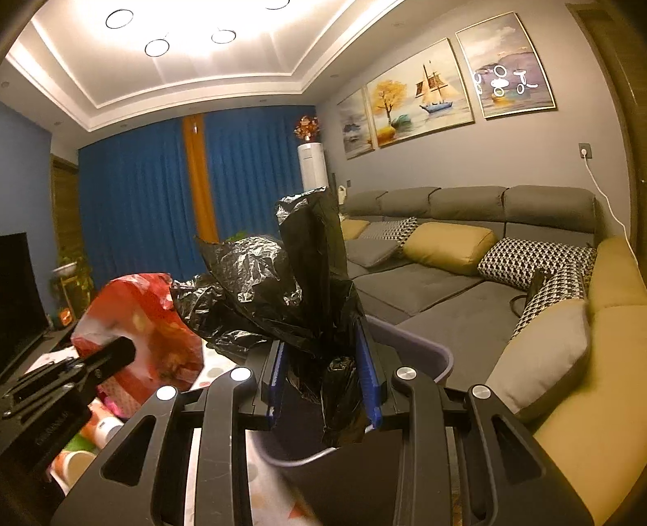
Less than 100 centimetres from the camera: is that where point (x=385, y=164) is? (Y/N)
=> N
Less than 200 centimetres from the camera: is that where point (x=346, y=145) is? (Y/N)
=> N
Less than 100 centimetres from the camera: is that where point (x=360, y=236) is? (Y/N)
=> N
